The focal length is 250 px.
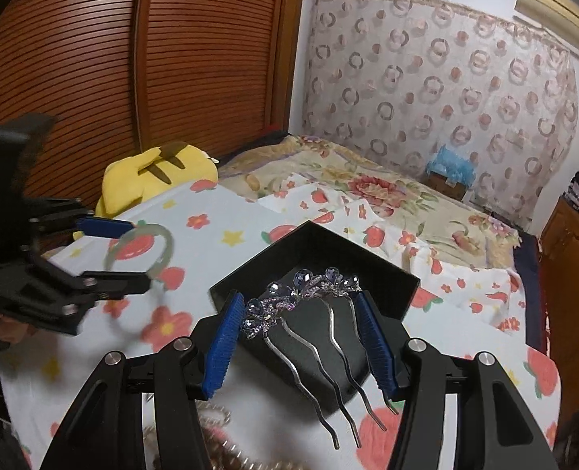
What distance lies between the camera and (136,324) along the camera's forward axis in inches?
7.93

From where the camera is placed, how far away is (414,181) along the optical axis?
45.09 inches

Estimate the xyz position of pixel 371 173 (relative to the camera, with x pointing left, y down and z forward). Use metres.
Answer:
(-0.416, -0.317, 1.188)

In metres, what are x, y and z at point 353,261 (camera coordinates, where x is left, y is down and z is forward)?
(-0.061, 0.025, 0.231)

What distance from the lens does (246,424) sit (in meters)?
0.145

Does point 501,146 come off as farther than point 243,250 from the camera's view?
Yes

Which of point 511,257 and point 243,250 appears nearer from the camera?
point 243,250

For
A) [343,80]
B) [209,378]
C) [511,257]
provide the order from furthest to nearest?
1. [343,80]
2. [511,257]
3. [209,378]

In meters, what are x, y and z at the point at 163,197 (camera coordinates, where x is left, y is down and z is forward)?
(0.217, -0.064, 0.385)

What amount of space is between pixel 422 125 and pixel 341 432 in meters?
1.985

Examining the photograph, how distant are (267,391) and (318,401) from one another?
0.136ft

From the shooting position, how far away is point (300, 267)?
0.901ft

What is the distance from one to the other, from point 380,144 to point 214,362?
2.092 metres

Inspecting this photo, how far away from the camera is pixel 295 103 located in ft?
6.920

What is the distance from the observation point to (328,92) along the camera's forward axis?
6.132 feet

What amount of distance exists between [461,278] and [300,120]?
80.24 inches

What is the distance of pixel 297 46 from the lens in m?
1.754

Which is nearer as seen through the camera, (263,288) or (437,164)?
(263,288)

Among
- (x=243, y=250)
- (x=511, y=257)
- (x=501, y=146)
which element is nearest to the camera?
(x=243, y=250)

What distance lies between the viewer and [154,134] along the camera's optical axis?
758 millimetres

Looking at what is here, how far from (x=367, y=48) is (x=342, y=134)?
0.815 meters

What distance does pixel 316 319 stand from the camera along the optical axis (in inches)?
8.84

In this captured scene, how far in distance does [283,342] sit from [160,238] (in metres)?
0.216
